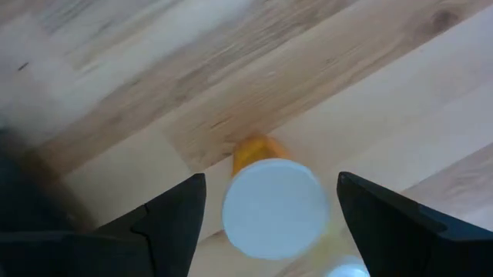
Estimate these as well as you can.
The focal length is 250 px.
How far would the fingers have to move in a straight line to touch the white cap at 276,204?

Close to 0.009 m.

